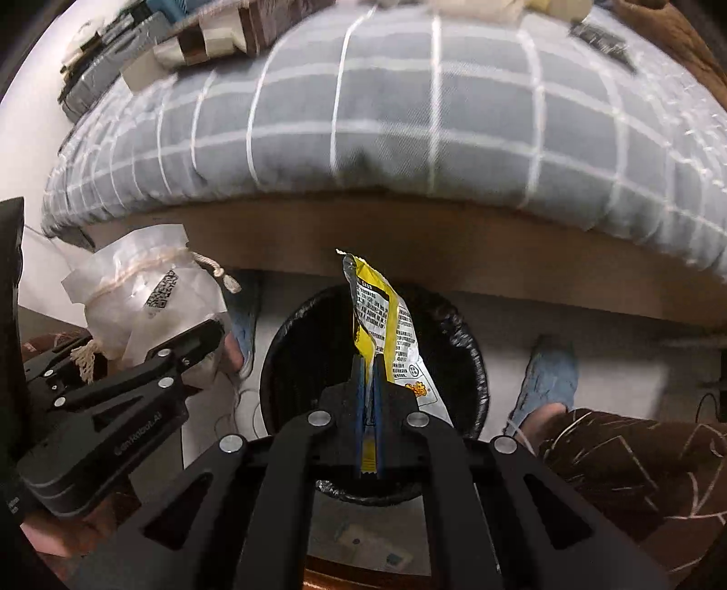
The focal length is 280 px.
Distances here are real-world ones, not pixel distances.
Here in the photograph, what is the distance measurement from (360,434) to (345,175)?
0.115 meters

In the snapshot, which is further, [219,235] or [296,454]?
[219,235]

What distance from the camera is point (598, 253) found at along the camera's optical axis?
17.1cm

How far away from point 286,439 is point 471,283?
264 millimetres

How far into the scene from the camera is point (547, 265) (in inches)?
8.35

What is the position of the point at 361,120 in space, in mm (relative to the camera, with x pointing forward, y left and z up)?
(111, 4, 80)

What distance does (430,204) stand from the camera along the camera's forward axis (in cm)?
17.4

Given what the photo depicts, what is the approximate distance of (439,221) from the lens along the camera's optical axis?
19.1cm

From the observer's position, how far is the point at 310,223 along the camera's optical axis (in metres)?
0.225

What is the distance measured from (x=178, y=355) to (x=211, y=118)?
135 millimetres

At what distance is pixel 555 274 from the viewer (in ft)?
0.741

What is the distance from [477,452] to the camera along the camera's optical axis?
6.8 cm

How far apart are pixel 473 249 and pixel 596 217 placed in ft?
0.381

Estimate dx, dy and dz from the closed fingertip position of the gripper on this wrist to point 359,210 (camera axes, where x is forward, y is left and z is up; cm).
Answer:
(6.7, 0.9, 9.9)

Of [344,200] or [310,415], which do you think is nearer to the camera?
[310,415]

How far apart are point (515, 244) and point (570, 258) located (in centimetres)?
5.6

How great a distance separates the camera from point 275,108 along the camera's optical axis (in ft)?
0.376

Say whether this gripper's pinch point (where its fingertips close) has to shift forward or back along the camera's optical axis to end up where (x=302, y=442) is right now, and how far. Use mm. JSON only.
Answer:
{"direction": "back", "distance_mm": 63}

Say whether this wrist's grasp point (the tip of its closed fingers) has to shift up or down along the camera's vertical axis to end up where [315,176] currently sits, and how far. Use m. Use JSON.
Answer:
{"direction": "up", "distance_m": 0.098}

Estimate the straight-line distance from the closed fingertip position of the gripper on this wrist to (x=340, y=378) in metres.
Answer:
0.374

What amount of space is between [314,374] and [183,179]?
0.347m

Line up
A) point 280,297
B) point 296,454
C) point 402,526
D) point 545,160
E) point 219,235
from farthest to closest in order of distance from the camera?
point 280,297 → point 402,526 → point 219,235 → point 545,160 → point 296,454

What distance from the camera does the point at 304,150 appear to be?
0.122 metres

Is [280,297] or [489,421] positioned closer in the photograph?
[489,421]

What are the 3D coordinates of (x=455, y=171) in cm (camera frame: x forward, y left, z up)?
(11.5, -3.9, 5.7)

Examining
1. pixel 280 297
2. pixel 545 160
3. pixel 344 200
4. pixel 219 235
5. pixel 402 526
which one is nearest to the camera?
pixel 545 160

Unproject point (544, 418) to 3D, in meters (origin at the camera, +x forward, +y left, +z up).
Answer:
(0.378, -0.298, -0.210)
